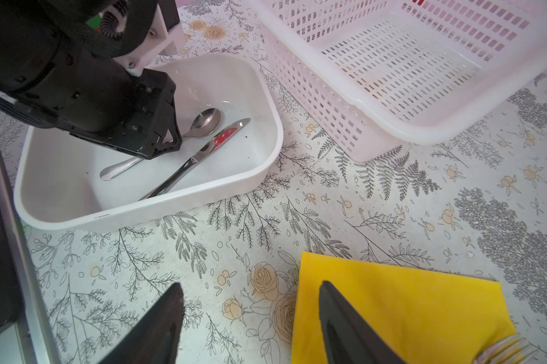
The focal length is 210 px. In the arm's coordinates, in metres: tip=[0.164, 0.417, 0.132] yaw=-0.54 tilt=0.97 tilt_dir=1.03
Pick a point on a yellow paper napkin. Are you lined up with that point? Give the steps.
Yellow paper napkin: at (389, 301)
Where the gripper would land if lowered straight down: (249, 297)
Offset right in the picture ≈ 0.132 m
Offset up in the picture ≈ -0.005 m
Picture right, in the arm's axes = (cos(yaw), sin(yaw)) = (cos(-0.54), sin(-0.54)) = (0.858, -0.514)
Picture up, in the arm's axes = (-sin(yaw), cos(yaw)) = (0.514, 0.858)
Move = offset right × picture right + offset up × picture up = 0.132 × (0.858, -0.514) + (-0.005) × (0.514, 0.858) = (0.111, -0.072) m
Target = tip + move = (0.164, 0.417) + (0.111, -0.072) = (0.275, 0.345) m
Length of the move = √(0.111² + (-0.072)²) = 0.132 m
Lined up (within 0.02 m)? 0.132 ≥ 0.02, so no
